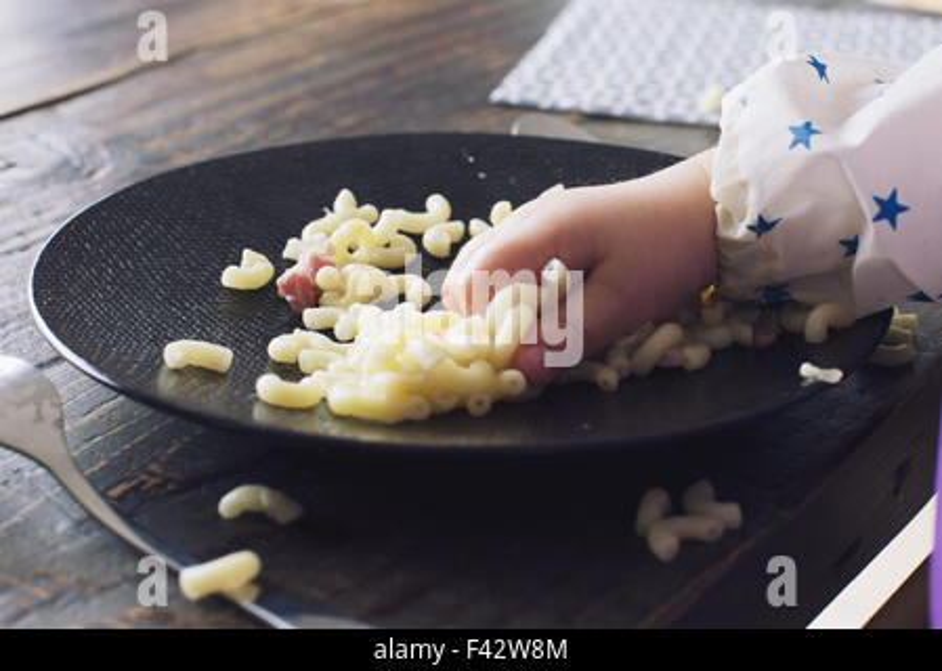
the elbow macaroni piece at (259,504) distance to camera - 49.6 centimeters
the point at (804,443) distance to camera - 52.7 centimeters
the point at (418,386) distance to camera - 49.0 centimeters
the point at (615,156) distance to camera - 67.7 centimeters
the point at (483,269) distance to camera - 53.9 centimeters
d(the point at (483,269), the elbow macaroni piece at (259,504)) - 10.3 centimeters
